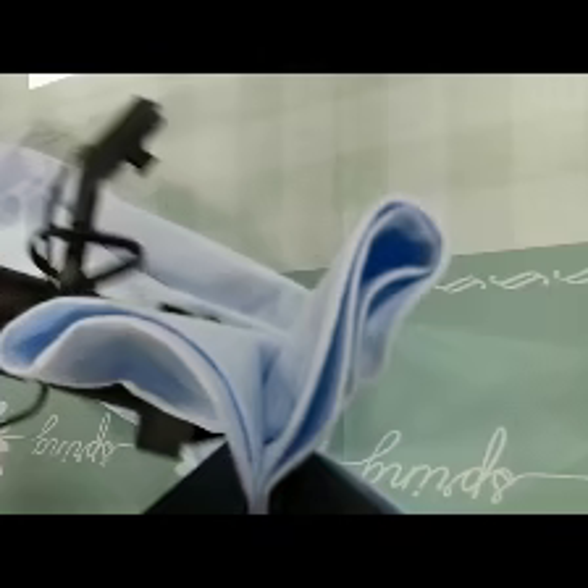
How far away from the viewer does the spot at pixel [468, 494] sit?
Its depth is about 37.5 centimeters.
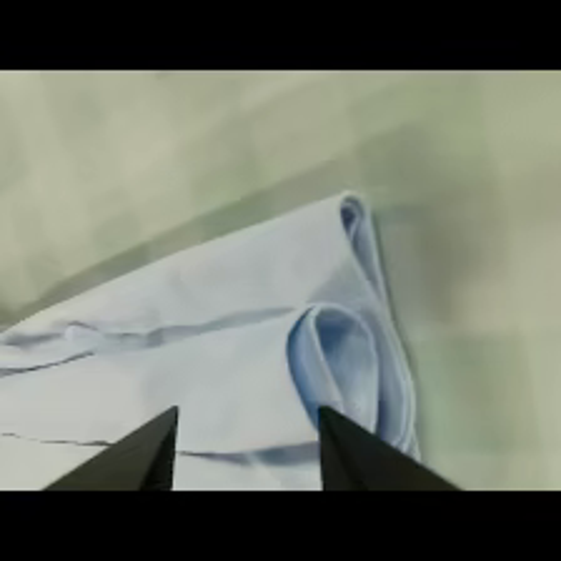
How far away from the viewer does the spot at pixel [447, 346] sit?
Its depth is about 20.4 centimeters.
